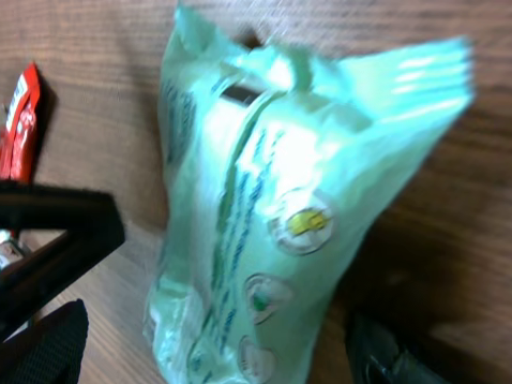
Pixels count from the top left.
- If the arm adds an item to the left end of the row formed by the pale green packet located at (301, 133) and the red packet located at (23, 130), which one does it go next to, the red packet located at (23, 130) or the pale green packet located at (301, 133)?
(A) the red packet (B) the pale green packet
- A
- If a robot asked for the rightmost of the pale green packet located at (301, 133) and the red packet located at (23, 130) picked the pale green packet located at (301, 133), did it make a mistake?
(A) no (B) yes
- A
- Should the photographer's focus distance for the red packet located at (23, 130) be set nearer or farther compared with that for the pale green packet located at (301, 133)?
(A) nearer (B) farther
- B
